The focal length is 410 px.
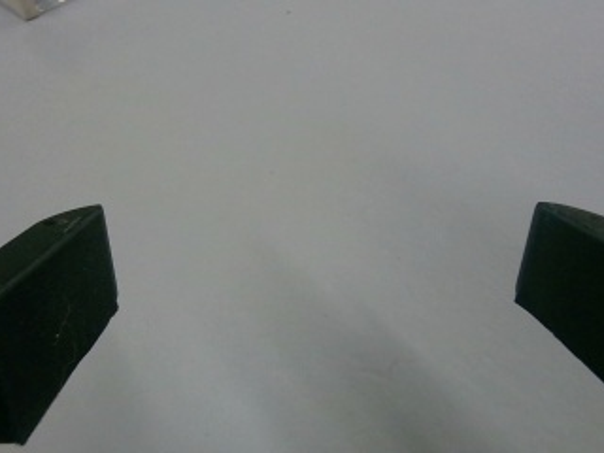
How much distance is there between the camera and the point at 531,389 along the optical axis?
132 mm

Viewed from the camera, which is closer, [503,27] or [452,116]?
[452,116]

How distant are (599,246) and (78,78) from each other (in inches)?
11.10

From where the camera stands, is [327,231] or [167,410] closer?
[167,410]

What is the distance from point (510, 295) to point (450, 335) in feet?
0.092

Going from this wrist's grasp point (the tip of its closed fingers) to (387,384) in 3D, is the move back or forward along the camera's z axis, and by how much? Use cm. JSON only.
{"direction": "forward", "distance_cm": 2.3}

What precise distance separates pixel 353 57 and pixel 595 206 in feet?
0.482

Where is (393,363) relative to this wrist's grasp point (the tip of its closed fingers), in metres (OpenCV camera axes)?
(0.026, 0.040, 0.027)

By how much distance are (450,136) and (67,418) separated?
0.196 metres

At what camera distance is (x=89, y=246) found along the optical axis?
0.254 ft

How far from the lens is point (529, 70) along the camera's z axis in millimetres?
224

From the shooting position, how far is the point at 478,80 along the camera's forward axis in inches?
8.78

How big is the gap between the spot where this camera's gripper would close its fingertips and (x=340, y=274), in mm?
50

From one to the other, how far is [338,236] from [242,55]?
14.7 centimetres

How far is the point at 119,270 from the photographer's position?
16.8 cm

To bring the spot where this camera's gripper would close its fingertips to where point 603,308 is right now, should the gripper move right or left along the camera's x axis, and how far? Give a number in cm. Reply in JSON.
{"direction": "right", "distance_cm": 4.8}

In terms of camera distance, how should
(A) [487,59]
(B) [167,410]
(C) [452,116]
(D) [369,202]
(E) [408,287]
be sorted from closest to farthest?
(B) [167,410] < (E) [408,287] < (D) [369,202] < (C) [452,116] < (A) [487,59]

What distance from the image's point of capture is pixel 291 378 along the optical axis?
0.138 m

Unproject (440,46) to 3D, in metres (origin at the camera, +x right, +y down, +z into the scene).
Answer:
(0.081, -0.106, 0.243)

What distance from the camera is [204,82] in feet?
0.788

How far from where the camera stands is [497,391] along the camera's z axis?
13.2cm

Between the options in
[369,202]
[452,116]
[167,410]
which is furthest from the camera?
[452,116]

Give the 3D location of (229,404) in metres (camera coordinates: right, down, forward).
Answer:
(-0.024, 0.059, 0.135)

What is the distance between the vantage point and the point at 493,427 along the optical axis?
0.126 meters

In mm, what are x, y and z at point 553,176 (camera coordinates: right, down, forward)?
(109, -22, 181)

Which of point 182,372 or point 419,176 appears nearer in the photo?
point 182,372

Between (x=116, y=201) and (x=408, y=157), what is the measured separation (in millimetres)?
139
